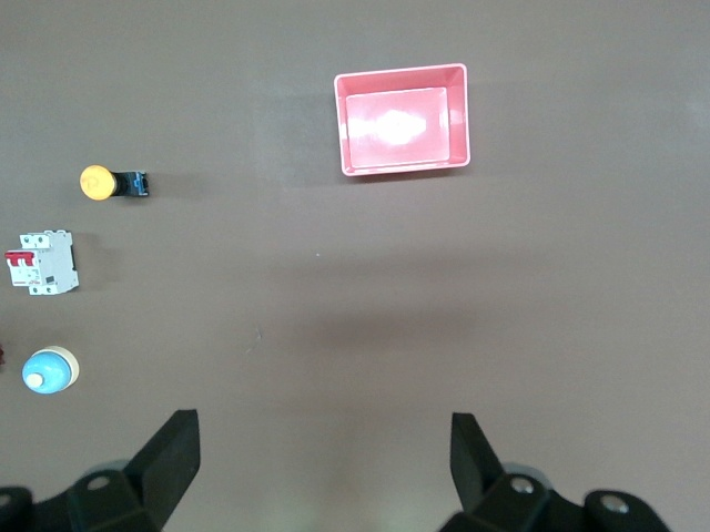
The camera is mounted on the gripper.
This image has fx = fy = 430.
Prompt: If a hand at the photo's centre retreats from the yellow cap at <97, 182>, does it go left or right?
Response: right

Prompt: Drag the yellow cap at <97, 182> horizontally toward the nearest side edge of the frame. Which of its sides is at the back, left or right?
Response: right

